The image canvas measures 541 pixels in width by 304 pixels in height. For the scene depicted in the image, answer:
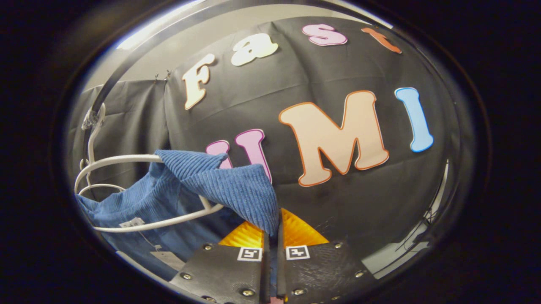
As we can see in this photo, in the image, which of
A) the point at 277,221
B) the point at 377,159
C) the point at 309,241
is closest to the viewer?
the point at 309,241

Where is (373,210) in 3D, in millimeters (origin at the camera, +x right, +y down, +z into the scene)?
(409, 247, 379)

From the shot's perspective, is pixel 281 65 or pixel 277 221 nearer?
pixel 277 221

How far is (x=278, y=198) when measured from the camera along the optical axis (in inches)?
19.80

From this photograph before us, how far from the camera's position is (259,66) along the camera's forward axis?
1.504ft

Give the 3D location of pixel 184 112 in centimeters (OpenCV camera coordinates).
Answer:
(-49.1, -27.1, 60.9)

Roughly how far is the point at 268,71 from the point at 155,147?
74.5cm

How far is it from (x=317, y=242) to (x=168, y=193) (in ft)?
0.458

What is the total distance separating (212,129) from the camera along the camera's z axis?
0.556 meters

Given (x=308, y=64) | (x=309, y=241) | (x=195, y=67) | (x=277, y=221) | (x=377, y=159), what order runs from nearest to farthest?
(x=309, y=241), (x=277, y=221), (x=377, y=159), (x=308, y=64), (x=195, y=67)

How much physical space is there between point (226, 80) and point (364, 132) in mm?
614

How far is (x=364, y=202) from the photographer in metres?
0.391

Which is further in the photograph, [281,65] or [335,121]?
[281,65]

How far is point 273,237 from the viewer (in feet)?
0.292

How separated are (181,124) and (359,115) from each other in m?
0.848

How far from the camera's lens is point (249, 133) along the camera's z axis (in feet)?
1.595

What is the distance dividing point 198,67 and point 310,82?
67.2 centimetres

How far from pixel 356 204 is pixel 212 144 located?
2.187 ft

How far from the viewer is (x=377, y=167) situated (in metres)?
0.363

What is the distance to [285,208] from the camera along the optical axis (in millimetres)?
500

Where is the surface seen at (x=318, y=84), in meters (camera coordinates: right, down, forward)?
(0.169, -0.286, 0.397)

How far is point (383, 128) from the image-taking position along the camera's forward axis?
1.106ft

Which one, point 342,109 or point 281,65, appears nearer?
point 342,109
